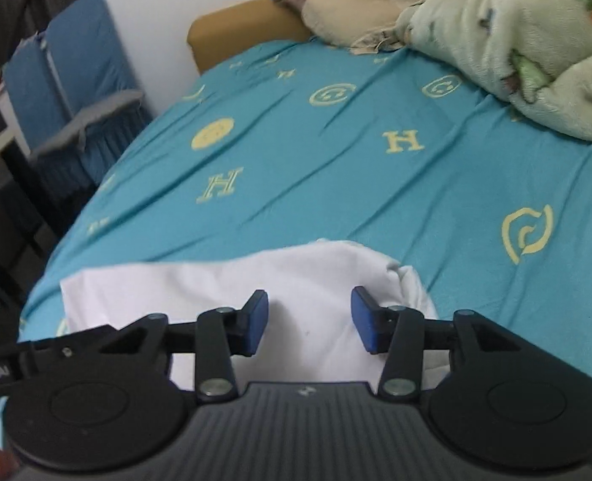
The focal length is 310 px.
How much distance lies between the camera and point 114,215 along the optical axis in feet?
1.097

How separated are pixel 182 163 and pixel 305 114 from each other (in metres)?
0.179

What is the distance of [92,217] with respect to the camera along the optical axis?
374 mm

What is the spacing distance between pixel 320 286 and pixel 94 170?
0.985 meters

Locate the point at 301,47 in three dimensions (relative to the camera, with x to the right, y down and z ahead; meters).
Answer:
(0.009, -0.509, 0.722)

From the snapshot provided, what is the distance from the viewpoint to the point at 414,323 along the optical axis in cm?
8.6

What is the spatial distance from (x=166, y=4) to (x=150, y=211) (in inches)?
39.97

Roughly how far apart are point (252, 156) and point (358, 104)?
16.1cm

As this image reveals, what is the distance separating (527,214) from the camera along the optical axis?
8.06 inches

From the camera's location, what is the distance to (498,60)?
0.868ft

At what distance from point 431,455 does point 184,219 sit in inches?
11.54

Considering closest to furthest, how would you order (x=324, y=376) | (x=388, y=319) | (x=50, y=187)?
(x=388, y=319) < (x=324, y=376) < (x=50, y=187)

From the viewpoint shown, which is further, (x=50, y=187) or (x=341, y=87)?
(x=50, y=187)

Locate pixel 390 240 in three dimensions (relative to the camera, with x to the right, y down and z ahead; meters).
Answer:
(0.065, 0.000, 0.211)

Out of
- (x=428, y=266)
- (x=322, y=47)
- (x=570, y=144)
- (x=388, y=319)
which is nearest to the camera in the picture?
(x=388, y=319)

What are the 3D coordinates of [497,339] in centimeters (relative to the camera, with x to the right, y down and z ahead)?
(5.6, 2.9, 7.2)

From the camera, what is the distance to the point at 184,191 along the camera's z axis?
0.338 metres

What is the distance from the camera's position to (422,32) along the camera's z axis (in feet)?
1.450

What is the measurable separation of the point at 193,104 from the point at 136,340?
23.32 inches

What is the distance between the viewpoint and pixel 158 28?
0.901 metres

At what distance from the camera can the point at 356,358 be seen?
12.8 cm

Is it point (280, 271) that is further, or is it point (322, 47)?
point (322, 47)

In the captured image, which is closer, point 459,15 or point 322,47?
point 459,15
